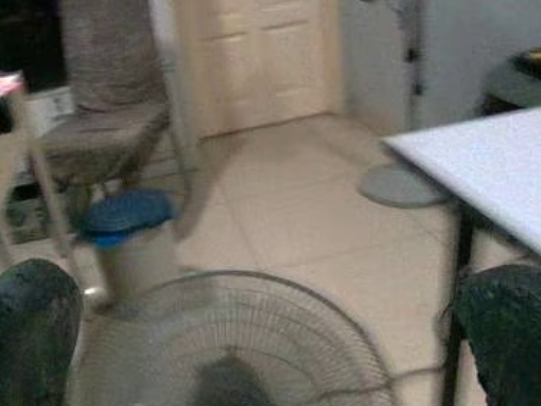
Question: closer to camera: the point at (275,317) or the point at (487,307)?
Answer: the point at (487,307)

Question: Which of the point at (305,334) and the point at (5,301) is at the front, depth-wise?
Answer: the point at (5,301)

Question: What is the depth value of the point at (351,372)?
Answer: 76.9cm

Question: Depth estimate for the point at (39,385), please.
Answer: 7.4cm

